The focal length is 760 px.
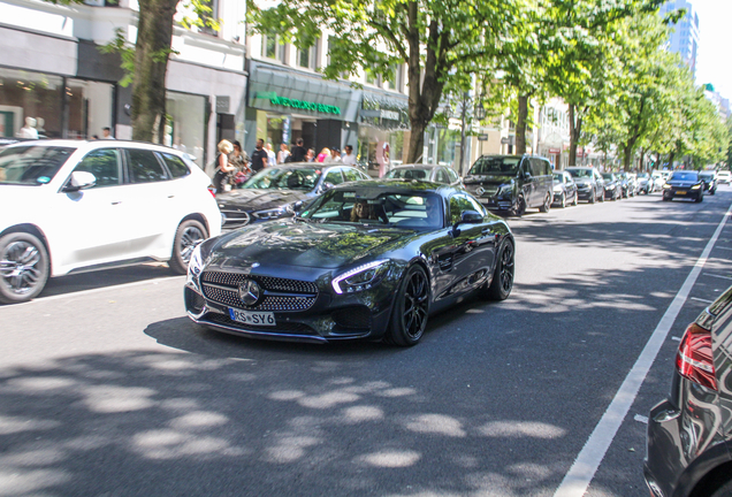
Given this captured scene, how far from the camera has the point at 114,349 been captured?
229 inches

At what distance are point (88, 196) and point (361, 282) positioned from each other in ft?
13.0

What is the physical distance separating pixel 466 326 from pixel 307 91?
2248 centimetres

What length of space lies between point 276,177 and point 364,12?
27.1ft

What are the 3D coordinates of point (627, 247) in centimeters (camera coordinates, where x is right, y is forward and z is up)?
(526, 1521, 1)

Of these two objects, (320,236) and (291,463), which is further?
(320,236)

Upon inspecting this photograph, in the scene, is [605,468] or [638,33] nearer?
[605,468]

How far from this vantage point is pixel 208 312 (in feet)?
19.6

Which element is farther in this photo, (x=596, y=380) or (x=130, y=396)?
(x=596, y=380)

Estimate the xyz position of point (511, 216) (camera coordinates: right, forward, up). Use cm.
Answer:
(446, 2317, 97)

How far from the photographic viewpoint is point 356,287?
5641mm

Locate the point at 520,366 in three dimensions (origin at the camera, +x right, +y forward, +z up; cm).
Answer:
(119, 580, -90)

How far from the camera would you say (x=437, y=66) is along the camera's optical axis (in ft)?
70.9

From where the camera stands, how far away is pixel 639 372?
5.80m

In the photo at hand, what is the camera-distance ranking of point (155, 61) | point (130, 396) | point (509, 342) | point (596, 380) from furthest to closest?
point (155, 61), point (509, 342), point (596, 380), point (130, 396)

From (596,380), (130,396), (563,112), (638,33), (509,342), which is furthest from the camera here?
(563,112)

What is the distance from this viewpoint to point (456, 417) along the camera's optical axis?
15.0 ft

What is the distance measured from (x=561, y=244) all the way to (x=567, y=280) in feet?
16.5

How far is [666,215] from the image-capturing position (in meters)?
27.1

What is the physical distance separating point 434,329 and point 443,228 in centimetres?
95

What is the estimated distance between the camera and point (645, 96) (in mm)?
59125

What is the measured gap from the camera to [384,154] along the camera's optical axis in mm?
32125

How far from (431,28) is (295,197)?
1062 centimetres
